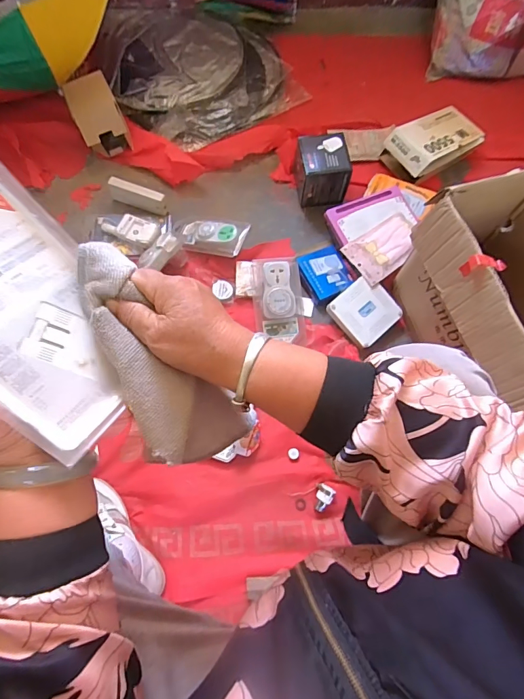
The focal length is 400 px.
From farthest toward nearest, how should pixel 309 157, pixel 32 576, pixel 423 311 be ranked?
1. pixel 309 157
2. pixel 423 311
3. pixel 32 576

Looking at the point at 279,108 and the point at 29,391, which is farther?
the point at 279,108

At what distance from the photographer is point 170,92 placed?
110.2cm

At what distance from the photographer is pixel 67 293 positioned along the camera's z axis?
30.2 centimetres

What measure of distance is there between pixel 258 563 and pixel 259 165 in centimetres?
93.9

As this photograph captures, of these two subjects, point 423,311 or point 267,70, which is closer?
point 423,311

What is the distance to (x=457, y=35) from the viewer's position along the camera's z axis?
118.5 centimetres

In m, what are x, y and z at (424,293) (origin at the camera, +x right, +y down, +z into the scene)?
(0.316, -0.109, 0.784)

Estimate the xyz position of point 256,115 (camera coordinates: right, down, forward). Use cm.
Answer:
(-1.6, -65.3, 112.5)

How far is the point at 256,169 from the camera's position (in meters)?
1.07

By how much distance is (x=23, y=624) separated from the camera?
23.6cm

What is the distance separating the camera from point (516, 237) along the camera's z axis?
79.1cm

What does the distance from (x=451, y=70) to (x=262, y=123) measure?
2.053ft

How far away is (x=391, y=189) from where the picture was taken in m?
1.00

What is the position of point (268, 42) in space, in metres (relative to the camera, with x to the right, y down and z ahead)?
(0.020, -0.944, 1.238)

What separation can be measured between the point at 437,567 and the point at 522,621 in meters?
0.07

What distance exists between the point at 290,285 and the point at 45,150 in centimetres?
71.8

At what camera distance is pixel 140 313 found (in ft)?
0.97

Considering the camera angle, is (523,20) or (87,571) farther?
(523,20)

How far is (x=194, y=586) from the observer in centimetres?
72.1

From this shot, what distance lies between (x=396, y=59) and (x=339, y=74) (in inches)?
8.88

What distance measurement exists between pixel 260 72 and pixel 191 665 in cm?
135.1

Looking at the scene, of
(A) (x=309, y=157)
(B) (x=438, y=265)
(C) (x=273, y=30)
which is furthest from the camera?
(C) (x=273, y=30)
